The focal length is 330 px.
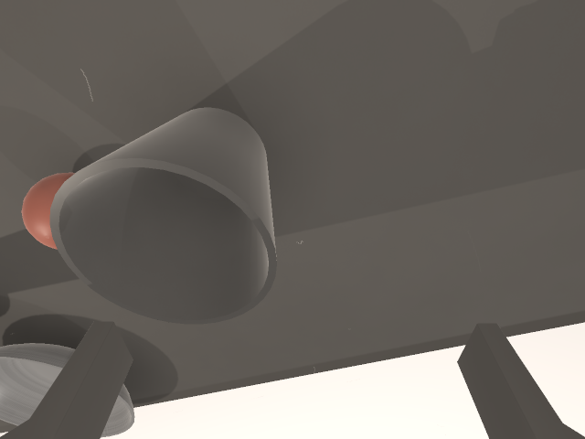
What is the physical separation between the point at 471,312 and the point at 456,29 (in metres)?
0.20

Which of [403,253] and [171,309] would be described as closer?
[171,309]

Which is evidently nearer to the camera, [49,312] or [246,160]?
[246,160]

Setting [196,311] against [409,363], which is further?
[409,363]

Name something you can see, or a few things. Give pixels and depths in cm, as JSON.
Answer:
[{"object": "cup", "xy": [174, 221], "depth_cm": 17.5}, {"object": "bowl", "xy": [37, 380], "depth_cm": 34.3}]

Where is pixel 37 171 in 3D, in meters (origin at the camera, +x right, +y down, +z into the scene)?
(-0.149, -0.028, 0.195)

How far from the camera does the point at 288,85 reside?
0.16 m

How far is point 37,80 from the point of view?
0.16 m

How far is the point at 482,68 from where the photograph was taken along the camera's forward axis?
15.0 cm

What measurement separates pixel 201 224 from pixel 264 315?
0.12m

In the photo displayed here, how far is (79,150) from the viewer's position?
18.5 centimetres

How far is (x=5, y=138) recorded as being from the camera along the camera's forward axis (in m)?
0.18

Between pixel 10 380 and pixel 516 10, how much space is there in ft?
1.59

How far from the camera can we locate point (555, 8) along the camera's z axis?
0.14 metres

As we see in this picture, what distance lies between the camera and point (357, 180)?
188 millimetres

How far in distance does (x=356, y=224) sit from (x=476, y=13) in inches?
4.64

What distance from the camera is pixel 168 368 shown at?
325 mm

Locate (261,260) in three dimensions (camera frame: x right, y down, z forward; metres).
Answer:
(-0.013, 0.017, 0.140)
